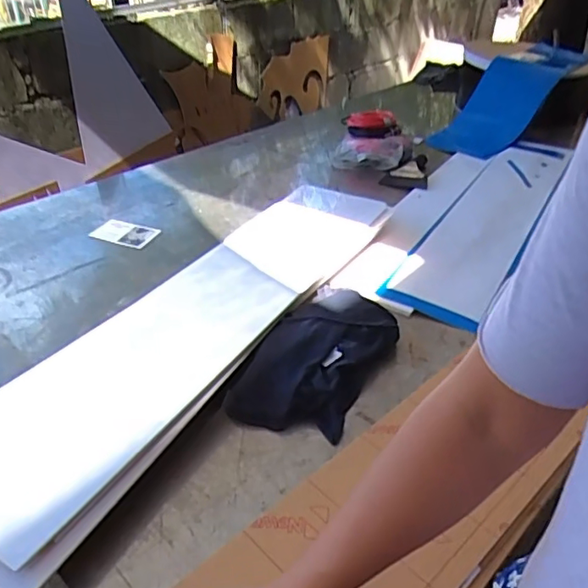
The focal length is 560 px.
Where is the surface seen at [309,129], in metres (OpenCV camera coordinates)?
(0.047, -0.496, 1.698)

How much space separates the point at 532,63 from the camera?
2.150 m

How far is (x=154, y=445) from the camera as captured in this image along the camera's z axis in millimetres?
671

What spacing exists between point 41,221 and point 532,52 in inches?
72.74

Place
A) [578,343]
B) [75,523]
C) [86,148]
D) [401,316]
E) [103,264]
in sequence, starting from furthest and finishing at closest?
[86,148] → [103,264] → [401,316] → [75,523] → [578,343]

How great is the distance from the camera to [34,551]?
1.853 ft

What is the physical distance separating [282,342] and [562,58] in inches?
82.17

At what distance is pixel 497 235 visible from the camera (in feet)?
3.957

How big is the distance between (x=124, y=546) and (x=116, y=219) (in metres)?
0.858

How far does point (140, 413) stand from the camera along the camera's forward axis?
775 mm

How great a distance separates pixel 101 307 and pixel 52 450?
0.343 meters

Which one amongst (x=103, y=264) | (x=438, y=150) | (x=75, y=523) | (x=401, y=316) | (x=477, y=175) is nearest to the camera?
(x=75, y=523)

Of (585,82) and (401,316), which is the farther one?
(585,82)

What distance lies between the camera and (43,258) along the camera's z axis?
1194 millimetres

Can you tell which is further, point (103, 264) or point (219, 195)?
point (219, 195)

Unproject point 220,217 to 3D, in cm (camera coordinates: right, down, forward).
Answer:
(-17.9, -18.7, 137.7)

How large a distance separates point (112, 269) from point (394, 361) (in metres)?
0.610

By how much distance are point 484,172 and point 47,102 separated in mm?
1911

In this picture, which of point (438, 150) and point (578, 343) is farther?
point (438, 150)

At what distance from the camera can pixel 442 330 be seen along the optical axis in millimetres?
967

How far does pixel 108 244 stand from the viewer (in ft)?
4.080

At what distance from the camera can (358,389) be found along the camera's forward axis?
83.9 centimetres

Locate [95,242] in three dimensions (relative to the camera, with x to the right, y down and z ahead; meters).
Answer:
(-0.439, -0.113, 1.247)
